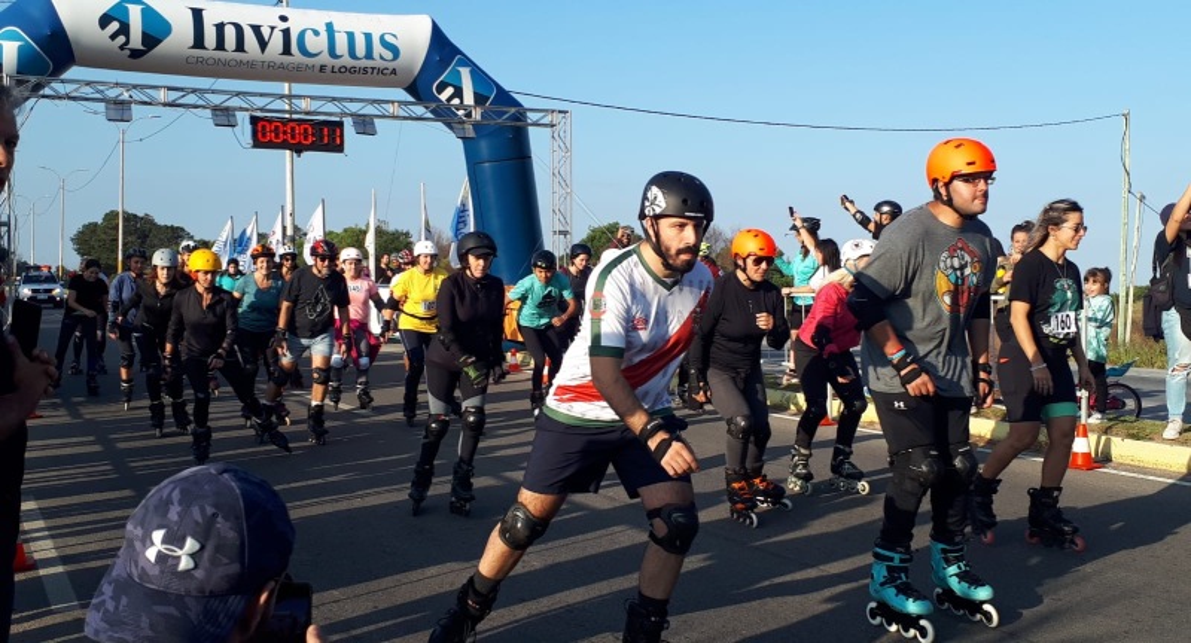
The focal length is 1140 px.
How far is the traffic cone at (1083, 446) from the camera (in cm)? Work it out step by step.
Opposite edges: (1078, 423), (1094, 469)
Physical size ~ 40.4 cm
Size in pixels = sqrt((1094 - 1078)**2 + (469 - 423)**2) = 49 px
Depth = focal length * physical size / size in pixels = 1140 * 40.4 / 49 = 939.9 cm
